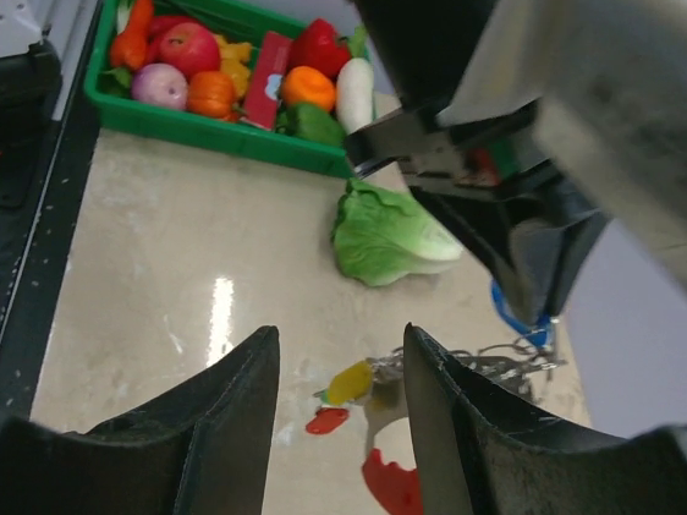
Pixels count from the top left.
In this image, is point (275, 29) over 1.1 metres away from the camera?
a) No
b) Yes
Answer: a
